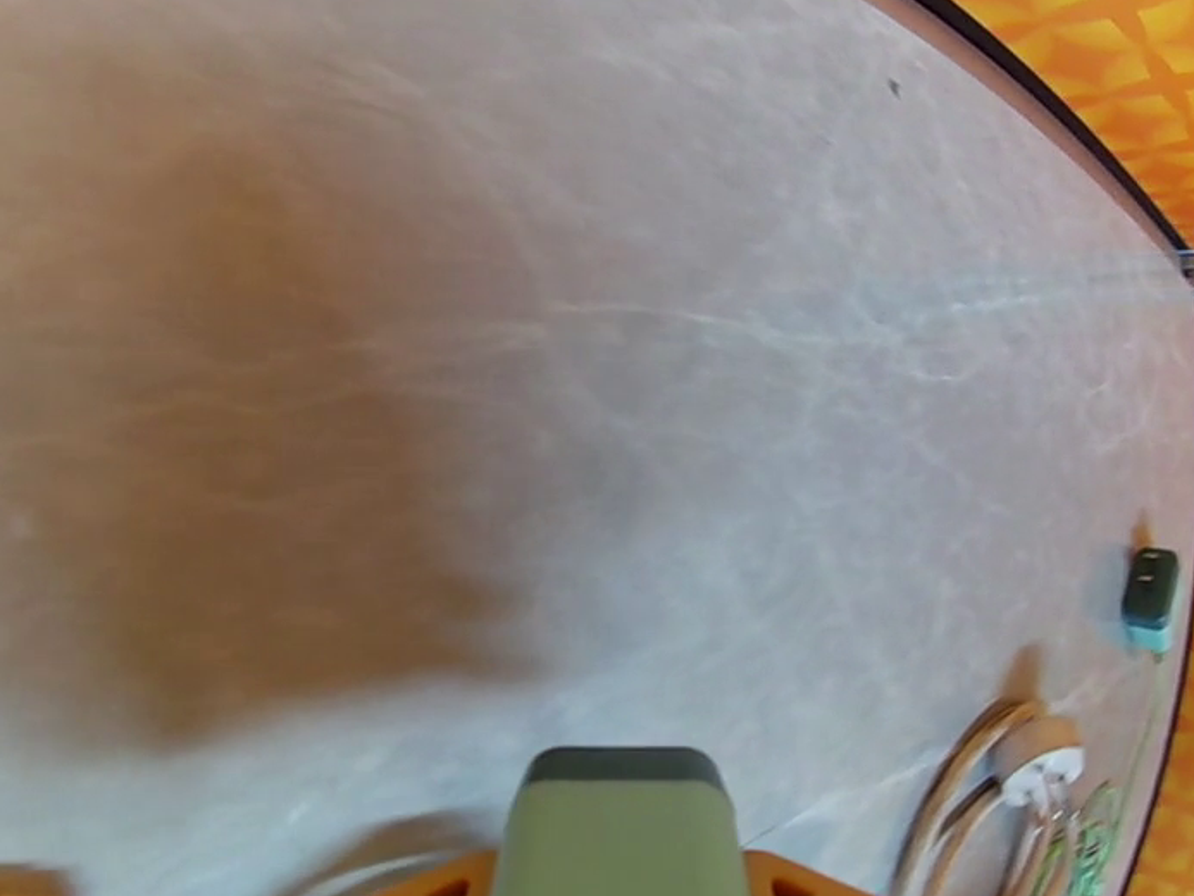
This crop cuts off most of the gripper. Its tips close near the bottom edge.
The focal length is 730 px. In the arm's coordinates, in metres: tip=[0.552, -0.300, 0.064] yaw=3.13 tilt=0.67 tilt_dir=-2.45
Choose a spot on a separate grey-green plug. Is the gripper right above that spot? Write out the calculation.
Separate grey-green plug: at (619, 874)
Going straight down, the gripper lands at: (494, 763)
Offset right in the picture ≈ -0.015 m, after correcting for the viewing angle (in raw pixels, the point is right of the landing spot)
Offset up in the picture ≈ 0.016 m, after correcting for the viewing angle (in raw pixels, the point is below the landing spot)
Picture right, in the arm's axes = (cos(yaw), sin(yaw)) = (cos(3.13), sin(3.13)) = (-1.000, 0.012)
Picture up, in the arm's axes = (-sin(yaw), cos(yaw)) = (-0.012, -1.000)
Move = offset right × picture right + offset up × picture up = -0.015 × (-1.000, 0.012) + 0.016 × (-0.012, -1.000) = (0.015, -0.016) m
New position = tip + move = (0.552, -0.300) + (0.015, -0.016) = (0.567, -0.316) m
Length of the move = √(0.015² + (-0.016)²) = 0.022 m
Lined up (within 0.02 m)? 0.022 ≥ 0.02, so no
